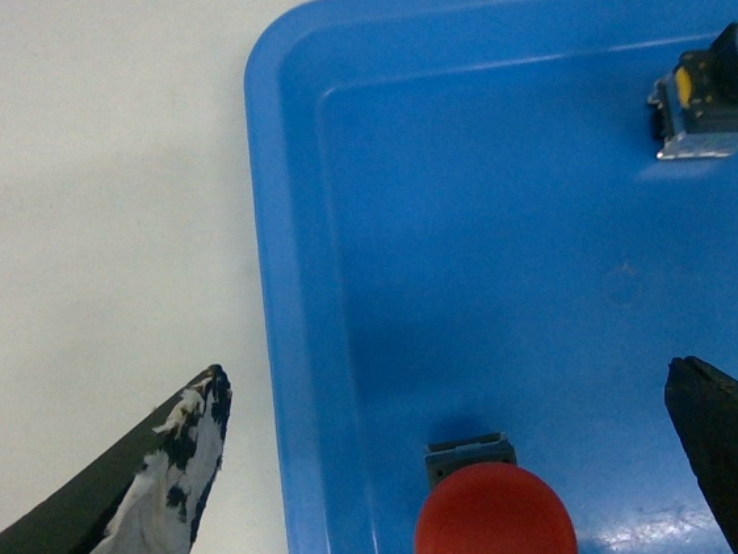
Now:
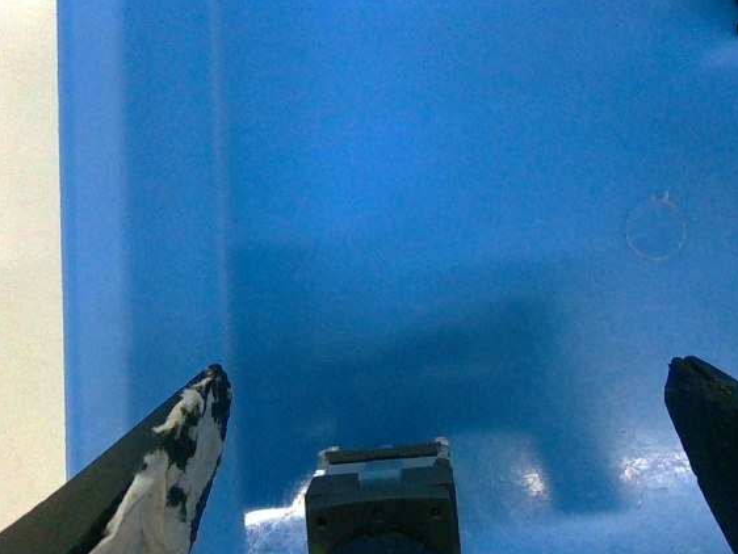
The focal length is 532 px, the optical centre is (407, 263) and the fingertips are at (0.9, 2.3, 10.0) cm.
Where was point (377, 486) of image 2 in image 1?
[468, 452]
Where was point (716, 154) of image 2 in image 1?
[653, 236]
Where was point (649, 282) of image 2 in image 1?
[622, 321]
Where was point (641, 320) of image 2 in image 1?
[620, 347]
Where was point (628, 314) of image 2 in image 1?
[611, 343]
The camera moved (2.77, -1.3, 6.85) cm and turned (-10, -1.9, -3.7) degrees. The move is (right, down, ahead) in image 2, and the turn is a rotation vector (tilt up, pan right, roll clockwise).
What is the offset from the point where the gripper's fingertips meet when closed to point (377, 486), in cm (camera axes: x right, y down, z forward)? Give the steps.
Same point in image 1: (468, 452)
Lens distortion: small
Corrected for the turn = (468, 452) rotated by (10, 1.9, 3.7) degrees = (474, 357)
Parallax in y = 357 - 486 = -129 px
Pixels from centre = 357 - 263 = 94 px
Depth = (focal length * move down - pixels from centre * move ahead) / parallax = (532 * (-1.3) - 94 * 6.85) / (-129) = (-691.6 - 643.9) / (-129) = -1335.5 / (-129) = 10.4 cm
Right of the camera = (x - centre x) * depth / focal length = (377 - 407) * 10.4 / 532 = -0.6 cm
Down from the camera = (y - centre y) * depth / focal length = (486 - 263) * 10.4 / 532 = 4.4 cm
From the fingertips = (right, down, depth) - fingertips = (-0.6, 4.4, 10.4) - (0.9, 2.3, 10.0) = (-1.5, 2.1, 0.4) cm
Would the fingertips close on that exact spot? no
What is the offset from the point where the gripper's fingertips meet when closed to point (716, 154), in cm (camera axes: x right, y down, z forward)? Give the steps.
Same point in image 1: (653, 236)
Lens distortion: small
Corrected for the turn = (653, 236) rotated by (10, 1.9, 3.7) degrees = (685, 157)
Parallax in x = 685 - 716 = -31 px
Pixels from centre = 685 - 407 = 278 px
Depth = (focal length * move right - pixels from centre * move ahead) / parallax = (532 * 2.77 - 278 * 6.85) / (-31) = (1473.64 - 1904.3) / (-31) = -430.66 / (-31) = 13.9 cm
Right of the camera = (x - centre x) * depth / focal length = (716 - 407) * 13.9 / 532 = 8.1 cm
Down from the camera = (y - centre y) * depth / focal length = (154 - 263) * 13.9 / 532 = -2.8 cm
From the fingertips = (right, down, depth) - fingertips = (8.1, -2.8, 13.9) - (0.9, 2.3, 10.0) = (7.2, -5.1, 3.9) cm
Would the fingertips close on that exact spot? no
